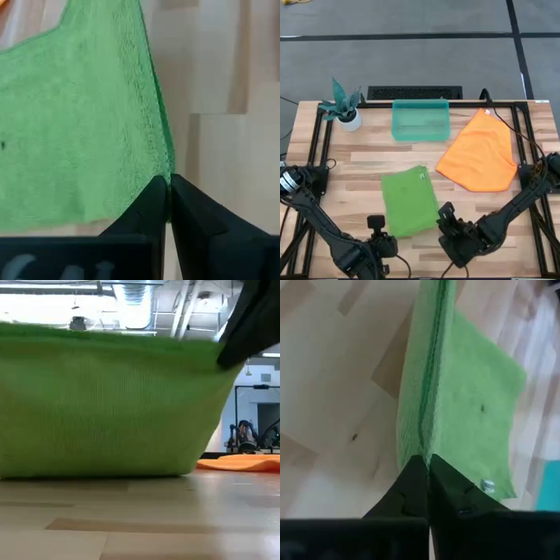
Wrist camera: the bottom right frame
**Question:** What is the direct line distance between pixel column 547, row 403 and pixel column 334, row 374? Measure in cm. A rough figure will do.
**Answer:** About 41 cm

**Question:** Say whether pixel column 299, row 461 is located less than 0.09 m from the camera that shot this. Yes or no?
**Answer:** No

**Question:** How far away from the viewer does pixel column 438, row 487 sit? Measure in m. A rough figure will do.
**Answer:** About 0.08 m

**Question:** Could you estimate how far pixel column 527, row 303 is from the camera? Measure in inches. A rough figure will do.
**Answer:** About 16 in

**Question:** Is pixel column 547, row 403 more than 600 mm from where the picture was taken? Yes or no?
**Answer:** No

